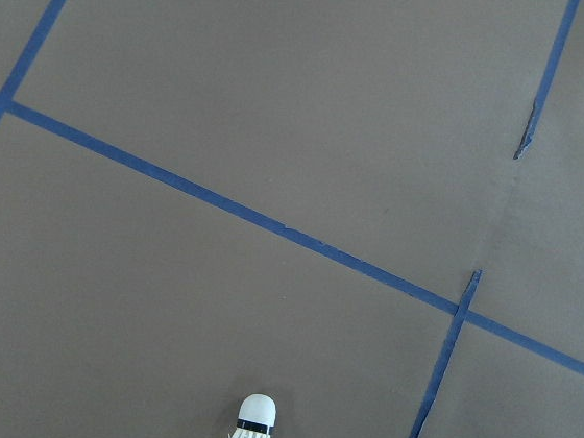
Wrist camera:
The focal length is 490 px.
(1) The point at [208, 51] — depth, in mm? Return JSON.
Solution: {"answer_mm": 400}
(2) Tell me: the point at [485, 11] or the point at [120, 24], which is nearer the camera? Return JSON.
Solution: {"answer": "point at [120, 24]"}
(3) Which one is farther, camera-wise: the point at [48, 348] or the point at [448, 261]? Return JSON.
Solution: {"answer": "point at [448, 261]"}
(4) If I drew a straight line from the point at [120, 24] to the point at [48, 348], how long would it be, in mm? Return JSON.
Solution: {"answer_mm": 255}
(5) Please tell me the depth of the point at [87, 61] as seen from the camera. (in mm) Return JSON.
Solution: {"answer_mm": 379}
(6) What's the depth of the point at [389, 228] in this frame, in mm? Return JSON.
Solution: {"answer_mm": 414}
